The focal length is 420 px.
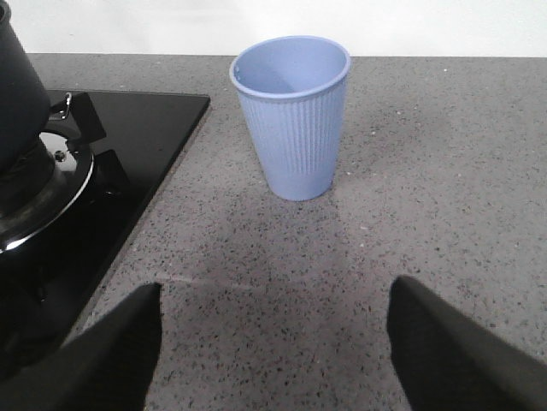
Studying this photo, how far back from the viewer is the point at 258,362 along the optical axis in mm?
252

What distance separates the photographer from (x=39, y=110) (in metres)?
0.334

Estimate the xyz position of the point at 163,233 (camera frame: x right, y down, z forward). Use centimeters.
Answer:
(-9.1, 2.9, 33.6)

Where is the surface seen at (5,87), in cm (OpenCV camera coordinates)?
(-19.1, -7.6, 29.7)

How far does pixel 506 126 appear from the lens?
1.257ft

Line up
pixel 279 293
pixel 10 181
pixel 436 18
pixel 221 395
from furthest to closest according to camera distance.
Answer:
pixel 436 18
pixel 10 181
pixel 279 293
pixel 221 395

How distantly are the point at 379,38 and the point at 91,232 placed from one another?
37.0cm

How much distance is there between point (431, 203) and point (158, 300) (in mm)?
269

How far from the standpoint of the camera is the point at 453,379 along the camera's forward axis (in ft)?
0.267

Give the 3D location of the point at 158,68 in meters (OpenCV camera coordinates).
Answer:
(-0.150, -0.162, 0.535)

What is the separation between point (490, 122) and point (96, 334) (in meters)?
0.396

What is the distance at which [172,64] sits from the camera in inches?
21.22

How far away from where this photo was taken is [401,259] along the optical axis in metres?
0.294

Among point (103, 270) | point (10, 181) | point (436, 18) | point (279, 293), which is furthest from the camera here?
point (436, 18)

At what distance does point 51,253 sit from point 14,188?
68mm

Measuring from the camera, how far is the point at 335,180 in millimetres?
357

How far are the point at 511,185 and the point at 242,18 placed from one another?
35.0 cm

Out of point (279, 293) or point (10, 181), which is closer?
point (279, 293)

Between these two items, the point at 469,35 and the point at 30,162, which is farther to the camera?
the point at 469,35

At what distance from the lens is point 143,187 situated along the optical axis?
1.211 ft

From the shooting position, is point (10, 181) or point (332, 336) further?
point (10, 181)

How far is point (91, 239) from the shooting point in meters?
0.331

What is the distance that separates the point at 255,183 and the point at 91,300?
0.512ft
